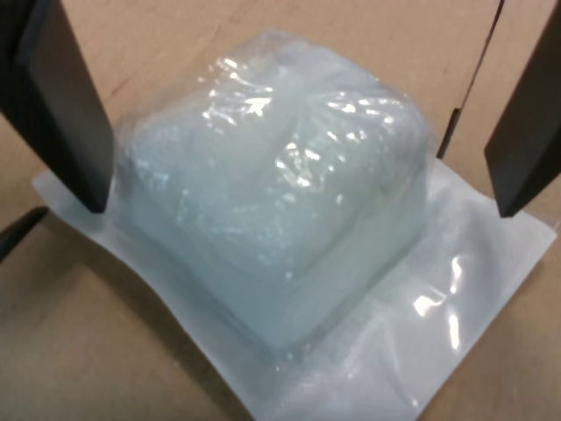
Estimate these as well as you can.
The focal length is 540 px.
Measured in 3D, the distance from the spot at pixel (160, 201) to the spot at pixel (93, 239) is 18 millimeters.
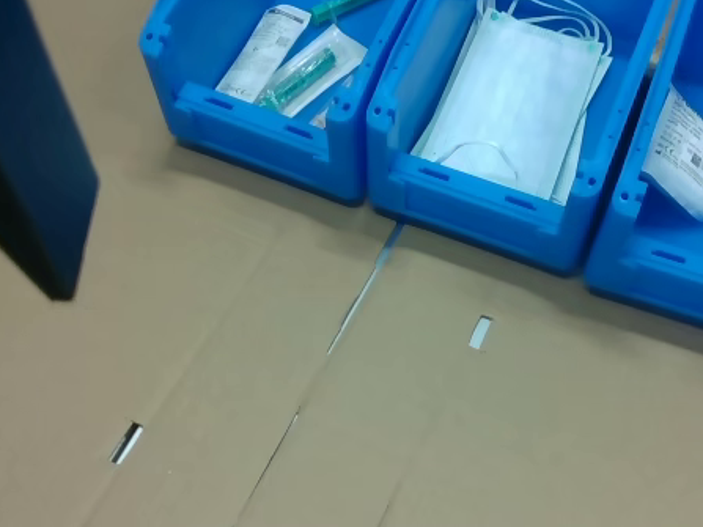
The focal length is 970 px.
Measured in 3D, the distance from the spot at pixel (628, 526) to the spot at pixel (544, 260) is 182 millimeters.
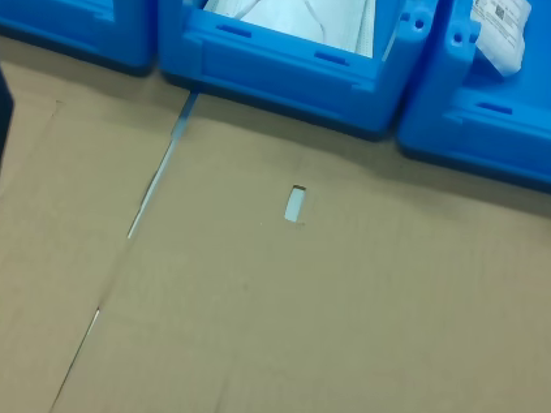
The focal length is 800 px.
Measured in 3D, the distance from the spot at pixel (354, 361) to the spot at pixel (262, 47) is 185 millimeters.
